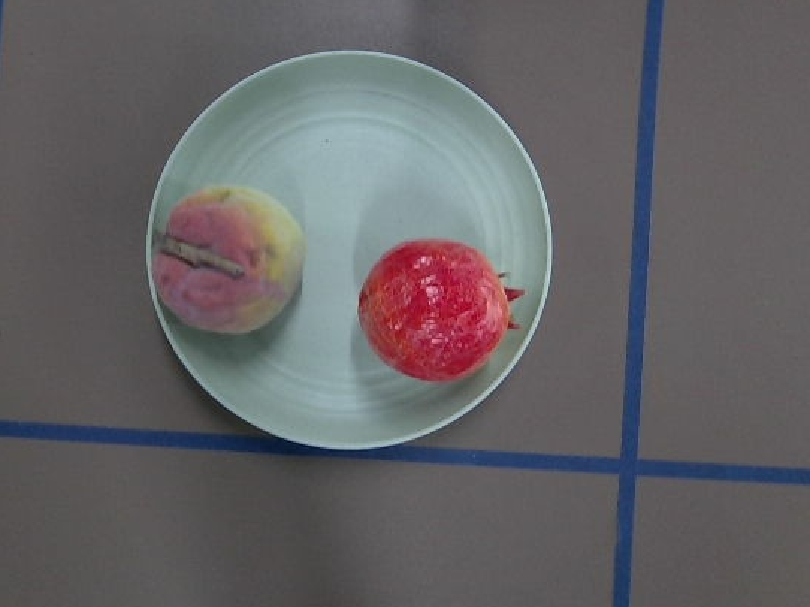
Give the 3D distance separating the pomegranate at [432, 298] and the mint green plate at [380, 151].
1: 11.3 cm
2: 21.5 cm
1: 11.3 cm
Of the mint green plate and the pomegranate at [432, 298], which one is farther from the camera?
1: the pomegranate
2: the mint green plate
2: the mint green plate
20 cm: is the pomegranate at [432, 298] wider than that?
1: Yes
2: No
2: No
